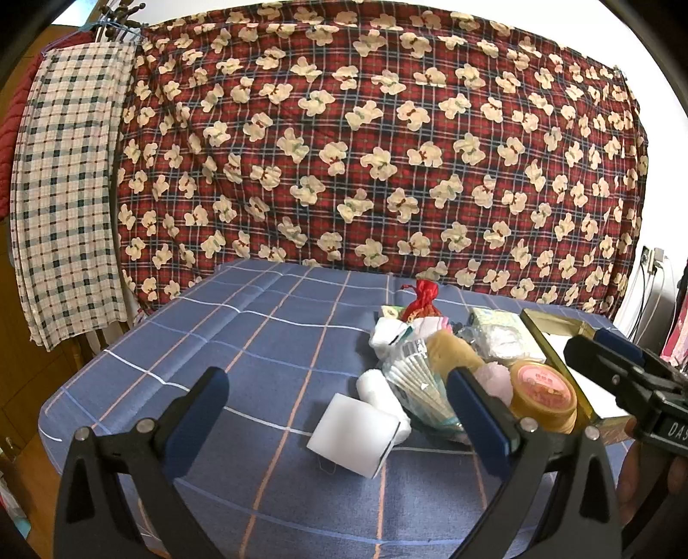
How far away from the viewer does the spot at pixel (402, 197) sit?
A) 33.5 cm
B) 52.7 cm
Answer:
B) 52.7 cm
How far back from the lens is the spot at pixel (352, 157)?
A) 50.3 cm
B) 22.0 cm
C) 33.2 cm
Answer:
A) 50.3 cm
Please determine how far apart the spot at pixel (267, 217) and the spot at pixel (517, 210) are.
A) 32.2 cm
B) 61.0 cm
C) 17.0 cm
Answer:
B) 61.0 cm
